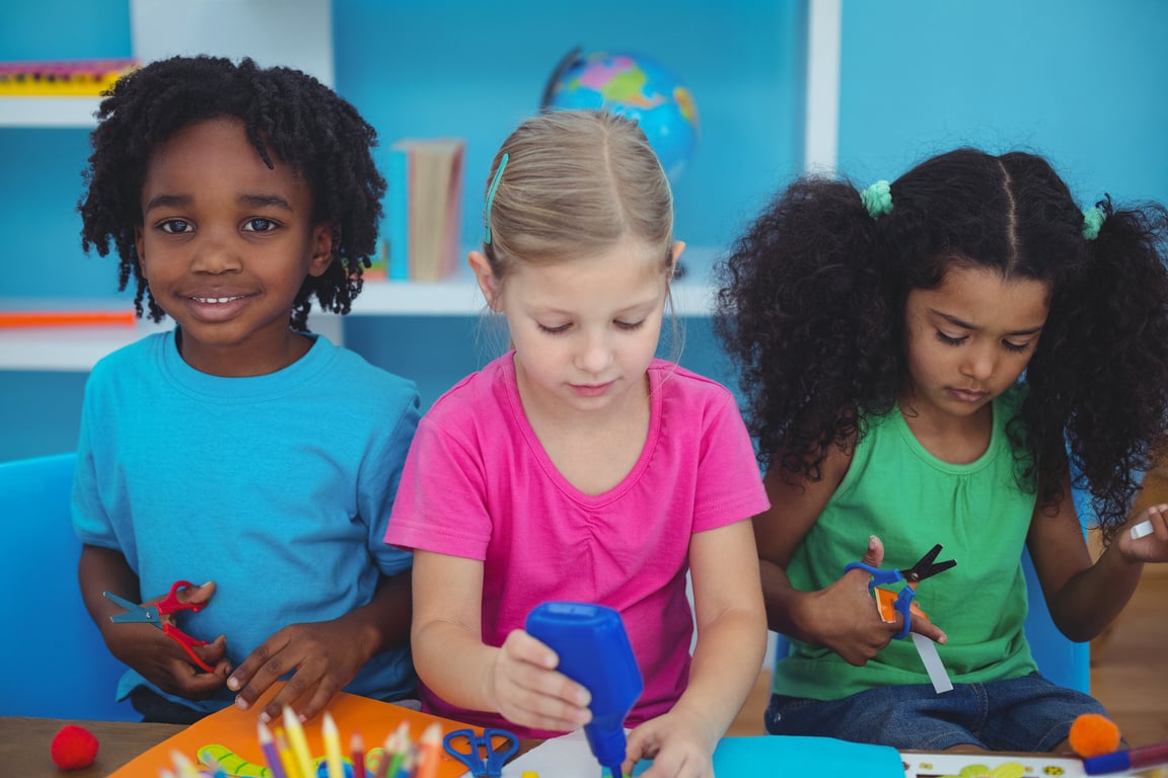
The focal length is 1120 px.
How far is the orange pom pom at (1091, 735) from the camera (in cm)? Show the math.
Opposite edges: (1068, 736), (1120, 736)
Actual size ≈ 3.5 cm
Apparent size = 1120 − 1068 = 52 px
Depth = focal length × actual size / apparent size = 1120 × 3.5 / 52 = 75.4 cm
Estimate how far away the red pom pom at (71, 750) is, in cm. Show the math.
Opposite edges: (50, 747), (98, 747)
Actual size ≈ 3.3 cm
Apparent size = 98 − 50 = 48 px
Depth = focal length × actual size / apparent size = 1120 × 3.3 / 48 = 77.0 cm
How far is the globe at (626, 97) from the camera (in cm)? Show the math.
Opposite edges: (553, 69), (695, 145)
Actual size ≈ 26.8 cm
Apparent size = √((695 − 553)² + (145 − 69)²) = 161 px
Depth = focal length × actual size / apparent size = 1120 × 26.8 / 161 = 186.4 cm
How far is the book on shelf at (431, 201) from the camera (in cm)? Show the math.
Opposite edges: (426, 140), (426, 282)
Actual size ≈ 23.3 cm
Apparent size = 282 − 140 = 142 px
Depth = focal length × actual size / apparent size = 1120 × 23.3 / 142 = 183.8 cm
